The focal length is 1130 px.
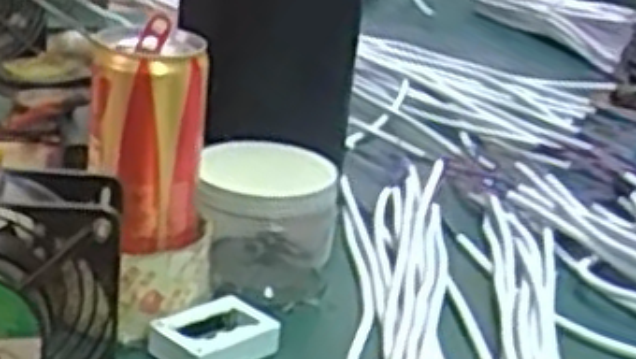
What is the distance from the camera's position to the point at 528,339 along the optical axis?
0.600 meters

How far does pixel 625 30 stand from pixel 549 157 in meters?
0.304

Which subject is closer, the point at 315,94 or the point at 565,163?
the point at 315,94

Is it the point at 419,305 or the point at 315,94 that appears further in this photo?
the point at 315,94

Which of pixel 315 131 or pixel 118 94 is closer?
pixel 118 94

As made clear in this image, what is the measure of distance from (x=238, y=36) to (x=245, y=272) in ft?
0.543

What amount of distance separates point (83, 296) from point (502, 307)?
252 mm

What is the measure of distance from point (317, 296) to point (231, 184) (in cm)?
8.5

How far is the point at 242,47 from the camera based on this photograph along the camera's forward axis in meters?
0.746

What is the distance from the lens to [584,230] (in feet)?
2.363

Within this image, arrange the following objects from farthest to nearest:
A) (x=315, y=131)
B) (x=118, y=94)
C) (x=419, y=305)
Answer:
(x=315, y=131) → (x=419, y=305) → (x=118, y=94)

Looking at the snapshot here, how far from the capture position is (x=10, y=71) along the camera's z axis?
935 millimetres

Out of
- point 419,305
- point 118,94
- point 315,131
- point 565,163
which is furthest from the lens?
point 565,163

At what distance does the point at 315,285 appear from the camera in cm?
65.9

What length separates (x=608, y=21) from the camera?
1122 mm

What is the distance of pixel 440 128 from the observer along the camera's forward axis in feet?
3.014

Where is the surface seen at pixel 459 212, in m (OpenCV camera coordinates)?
(0.095, 0.022, 0.767)

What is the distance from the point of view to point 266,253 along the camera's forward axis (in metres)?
0.662

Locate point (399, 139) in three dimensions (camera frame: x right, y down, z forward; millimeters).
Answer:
(64, -31, 895)

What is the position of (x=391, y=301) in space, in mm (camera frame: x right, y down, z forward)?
(41, 68, 626)

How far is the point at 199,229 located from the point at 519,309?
191 millimetres

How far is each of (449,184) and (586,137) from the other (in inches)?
6.57

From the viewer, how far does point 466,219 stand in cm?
75.5
